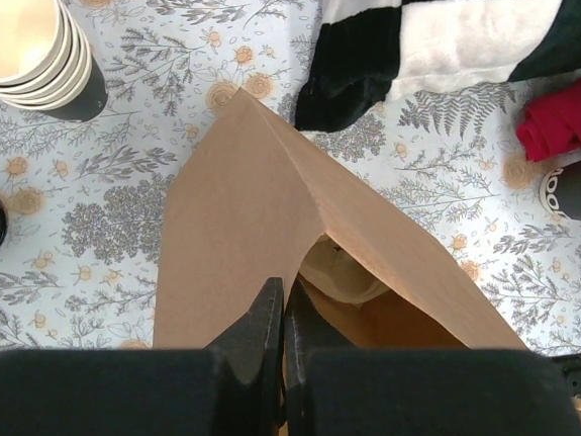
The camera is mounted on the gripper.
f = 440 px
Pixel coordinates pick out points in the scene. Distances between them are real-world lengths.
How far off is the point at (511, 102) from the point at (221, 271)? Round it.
My estimate is 49 cm.
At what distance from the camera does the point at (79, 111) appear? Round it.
Approximately 42 cm.
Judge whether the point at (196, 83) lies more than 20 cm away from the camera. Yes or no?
yes
